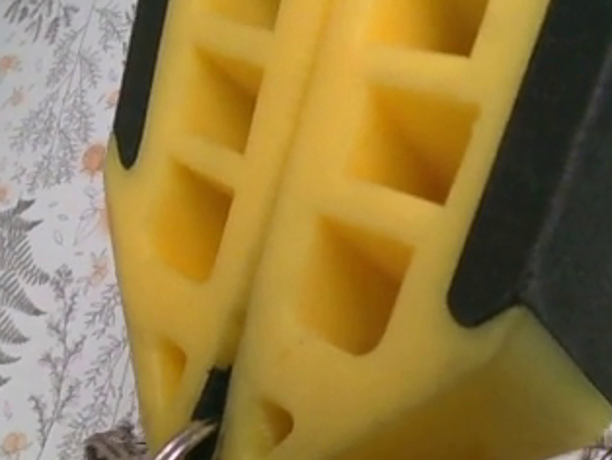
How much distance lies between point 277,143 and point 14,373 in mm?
439

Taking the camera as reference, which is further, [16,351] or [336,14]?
[16,351]

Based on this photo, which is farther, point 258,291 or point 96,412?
point 96,412

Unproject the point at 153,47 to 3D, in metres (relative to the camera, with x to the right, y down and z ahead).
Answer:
(-0.015, -0.018, 0.079)

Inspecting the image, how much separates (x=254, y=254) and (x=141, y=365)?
0.019 metres

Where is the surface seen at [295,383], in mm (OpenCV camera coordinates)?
(-1, 13, 64)

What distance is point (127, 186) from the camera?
80 mm

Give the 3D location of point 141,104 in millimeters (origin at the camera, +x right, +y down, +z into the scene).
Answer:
(-16, -12, 80)

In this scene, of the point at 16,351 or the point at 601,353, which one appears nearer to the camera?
the point at 601,353

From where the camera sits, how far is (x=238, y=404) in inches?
2.67

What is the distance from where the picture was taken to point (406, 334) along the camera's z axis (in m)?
0.057

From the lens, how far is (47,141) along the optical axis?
539 millimetres

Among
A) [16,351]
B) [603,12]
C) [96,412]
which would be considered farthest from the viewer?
[16,351]

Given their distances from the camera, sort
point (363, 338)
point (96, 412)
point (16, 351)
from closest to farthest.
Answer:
1. point (363, 338)
2. point (96, 412)
3. point (16, 351)

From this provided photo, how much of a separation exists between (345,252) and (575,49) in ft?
0.084

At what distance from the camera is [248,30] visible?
71 millimetres

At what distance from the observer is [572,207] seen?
0.051 metres

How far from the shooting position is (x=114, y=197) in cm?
8.2

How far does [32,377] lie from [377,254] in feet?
1.417

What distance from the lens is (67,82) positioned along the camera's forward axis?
1.822 feet

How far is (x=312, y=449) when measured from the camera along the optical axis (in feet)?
0.204
